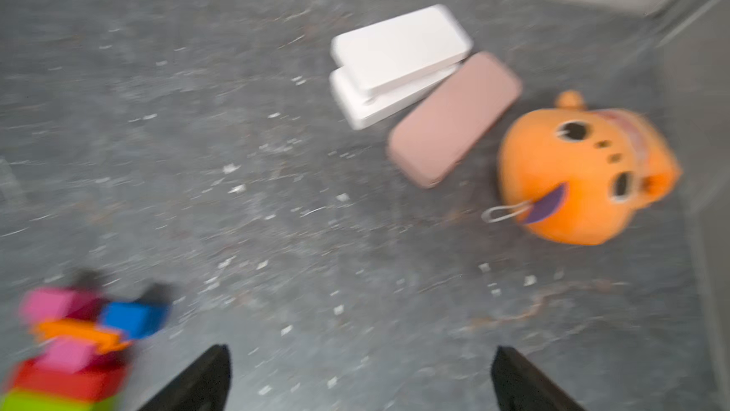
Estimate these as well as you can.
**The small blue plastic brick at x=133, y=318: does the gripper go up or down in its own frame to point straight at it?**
Shift down.

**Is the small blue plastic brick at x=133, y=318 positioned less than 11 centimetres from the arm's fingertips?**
No.

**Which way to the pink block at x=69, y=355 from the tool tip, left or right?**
The pink block at x=69, y=355? left.

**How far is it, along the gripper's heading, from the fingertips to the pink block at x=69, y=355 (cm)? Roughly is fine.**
9 centimetres forward.

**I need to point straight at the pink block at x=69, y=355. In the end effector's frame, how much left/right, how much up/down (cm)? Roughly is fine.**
It's 24 centimetres left and 12 centimetres down.

